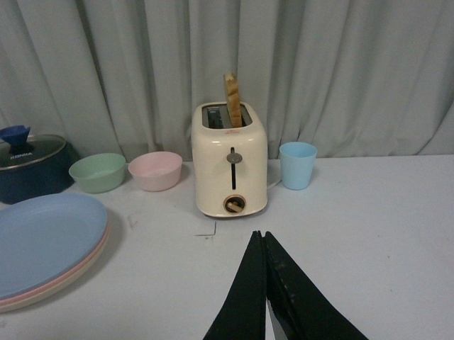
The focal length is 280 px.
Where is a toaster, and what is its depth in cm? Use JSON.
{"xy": [229, 155], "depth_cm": 43.2}
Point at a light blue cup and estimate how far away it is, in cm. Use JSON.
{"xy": [296, 170], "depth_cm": 57.0}
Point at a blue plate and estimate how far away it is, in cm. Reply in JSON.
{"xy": [50, 231], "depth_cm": 49.0}
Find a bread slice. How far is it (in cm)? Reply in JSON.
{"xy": [230, 85], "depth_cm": 49.2}
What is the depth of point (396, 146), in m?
0.701
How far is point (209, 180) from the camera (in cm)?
47.3
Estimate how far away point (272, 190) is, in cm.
59.8
